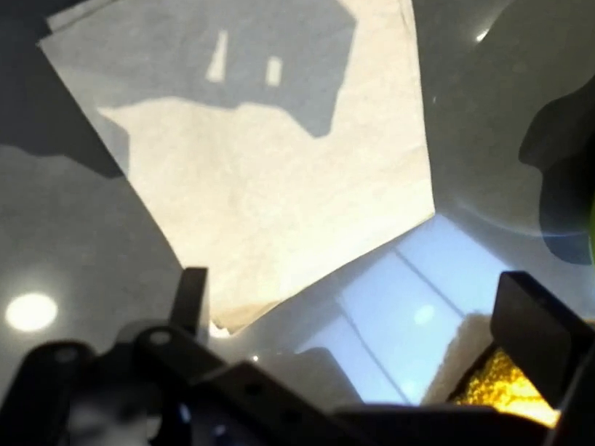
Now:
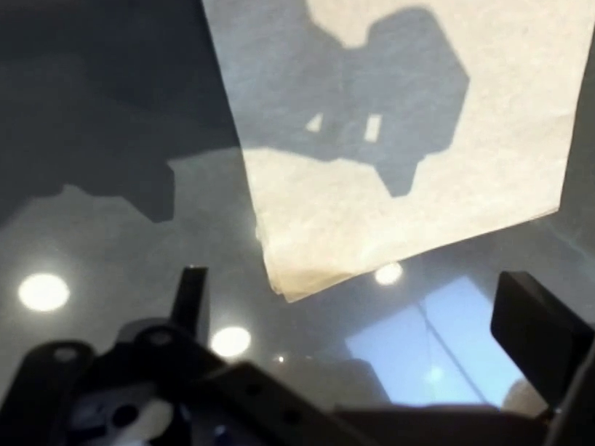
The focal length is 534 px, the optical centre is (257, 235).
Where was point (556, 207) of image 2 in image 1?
[432, 213]
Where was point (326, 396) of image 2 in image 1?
hidden
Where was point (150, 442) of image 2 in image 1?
on the gripper
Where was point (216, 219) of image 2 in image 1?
[156, 287]
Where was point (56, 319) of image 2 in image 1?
hidden
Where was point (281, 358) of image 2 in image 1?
hidden
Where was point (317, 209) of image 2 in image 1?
[236, 261]
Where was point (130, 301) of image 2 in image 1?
hidden
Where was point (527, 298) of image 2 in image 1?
on the gripper
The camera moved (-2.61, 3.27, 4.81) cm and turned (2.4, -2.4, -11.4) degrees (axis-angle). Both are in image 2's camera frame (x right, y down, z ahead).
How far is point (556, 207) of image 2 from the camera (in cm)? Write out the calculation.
Match in image 1: (432, 213)
Lens distortion: small
With the camera's turn undone = (432, 213) rotated by (-2.4, 2.4, 11.4) degrees = (456, 273)
Parallax in x = 456 - 556 = -100 px
Pixels from centre = 456 - 257 = 199 px
Depth = (focal length * move right - pixels from centre * move ahead) / parallax = (534 * (-2.61) - 199 * 4.81) / (-100) = (-1393.74 - 957.19) / (-100) = -2350.93 / (-100) = 23.5 cm
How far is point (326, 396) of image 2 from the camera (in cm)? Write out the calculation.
Match in image 1: hidden, so can't triangulate
Depth ≈ 27.7 cm
